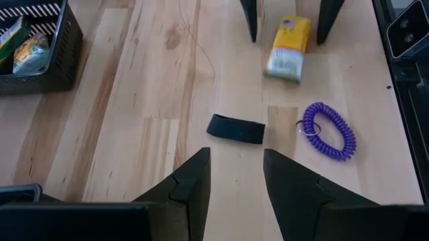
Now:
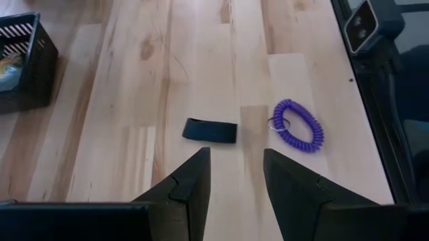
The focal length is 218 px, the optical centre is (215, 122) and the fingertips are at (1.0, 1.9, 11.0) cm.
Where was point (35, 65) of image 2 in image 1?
[61, 47]
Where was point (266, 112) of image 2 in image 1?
[295, 114]
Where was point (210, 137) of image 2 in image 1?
[236, 135]
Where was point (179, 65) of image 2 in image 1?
[206, 57]
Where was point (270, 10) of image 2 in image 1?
[305, 5]
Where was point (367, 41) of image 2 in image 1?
[413, 47]
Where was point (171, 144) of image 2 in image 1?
[193, 139]
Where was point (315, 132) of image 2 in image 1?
[347, 139]
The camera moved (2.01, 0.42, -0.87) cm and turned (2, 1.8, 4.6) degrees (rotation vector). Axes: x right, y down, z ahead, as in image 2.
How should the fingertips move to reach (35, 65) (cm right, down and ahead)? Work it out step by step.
In image 1: (61, 47)
Lens distortion: small
With the camera's turn undone = (61, 47) rotated by (-2, -1.8, -4.6) degrees = (47, 67)
Parallax in x = 47 - 35 = 12 px
Pixels from centre = 47 - 215 = -168 px
Depth = (focal length * move right - pixels from centre * move ahead) / parallax = (218 * 2.01 - (-168) * (-0.87)) / 12 = (438.18 - 146.16) / 12 = 292.02 / 12 = 24.3 cm
Right of the camera: about -20.5 cm
Down from the camera: about -6.5 cm
From the fingertips = (right, down, depth) - fingertips = (-20.5, -6.5, 24.3) - (1.0, 1.9, 11.0) = (-21.5, -8.4, 13.3) cm
Between the fingers? no
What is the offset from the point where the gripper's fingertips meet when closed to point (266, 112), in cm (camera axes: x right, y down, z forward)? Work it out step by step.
In image 1: (295, 114)
Lens distortion: small
With the camera's turn undone = (295, 114) rotated by (-2, -1.8, -4.6) degrees = (287, 116)
Parallax in x = 287 - 266 = 21 px
Pixels from centre = 287 - 215 = 72 px
Depth = (focal length * move right - pixels from centre * move ahead) / parallax = (218 * 2.01 - 72 * (-0.87)) / 21 = (438.18 - (-62.64)) / 21 = 500.82 / 21 = 23.8 cm
Right of the camera = (x - centre x) * depth / focal length = (266 - 215) * 23.8 / 218 = 5.6 cm
Down from the camera = (y - centre y) * depth / focal length = (112 - 122) * 23.8 / 218 = -1.1 cm
From the fingertips = (right, down, depth) - fingertips = (5.6, -1.1, 23.8) - (1.0, 1.9, 11.0) = (4.6, -3.0, 12.8) cm
Between the fingers? no
